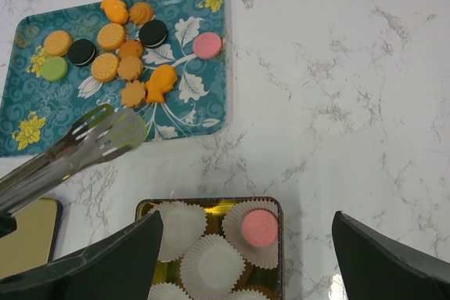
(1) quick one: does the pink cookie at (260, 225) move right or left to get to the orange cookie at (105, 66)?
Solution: left
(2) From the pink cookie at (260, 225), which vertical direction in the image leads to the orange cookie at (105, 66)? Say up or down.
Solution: up
